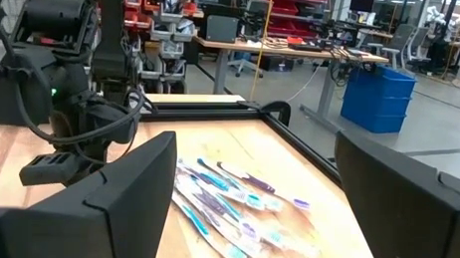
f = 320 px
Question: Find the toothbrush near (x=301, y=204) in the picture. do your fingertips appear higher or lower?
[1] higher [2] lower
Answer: 1

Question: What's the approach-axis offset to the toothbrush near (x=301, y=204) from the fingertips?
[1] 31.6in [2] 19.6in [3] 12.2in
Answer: 3

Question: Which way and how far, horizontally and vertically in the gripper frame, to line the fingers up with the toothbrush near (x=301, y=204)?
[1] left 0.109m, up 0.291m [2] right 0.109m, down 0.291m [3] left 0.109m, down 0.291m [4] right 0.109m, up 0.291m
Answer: 2

